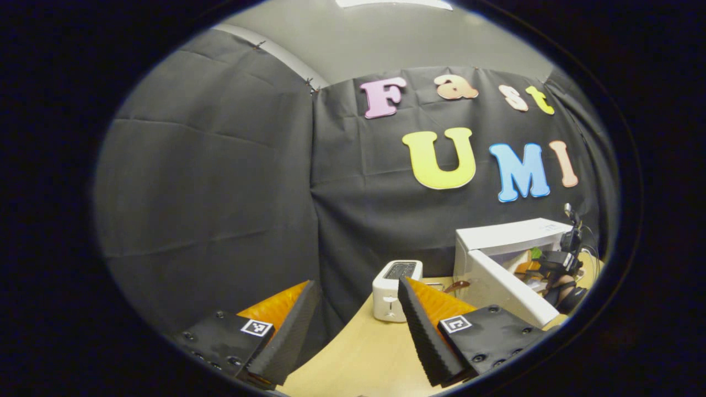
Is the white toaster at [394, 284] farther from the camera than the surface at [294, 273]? no
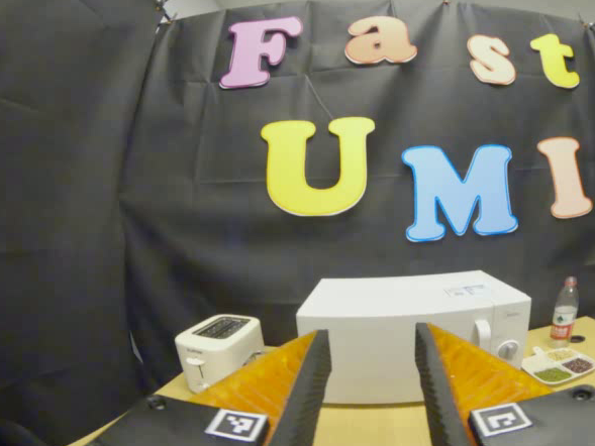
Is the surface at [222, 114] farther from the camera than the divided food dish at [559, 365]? yes
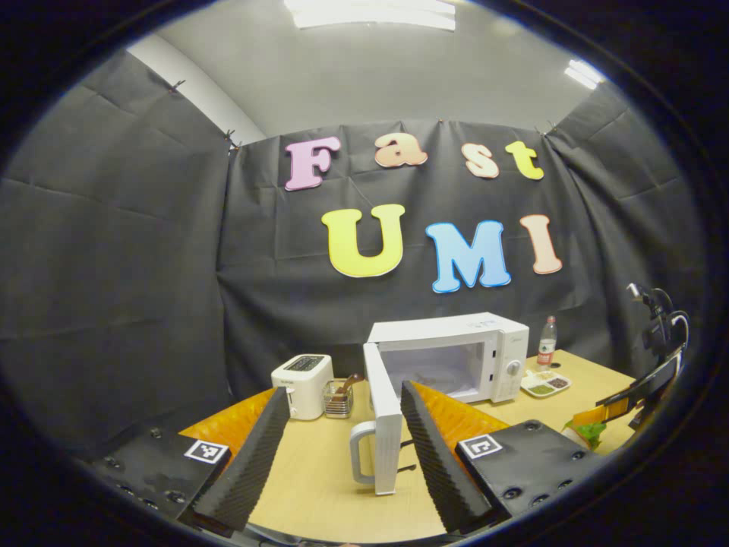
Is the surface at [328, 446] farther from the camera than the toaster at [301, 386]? no
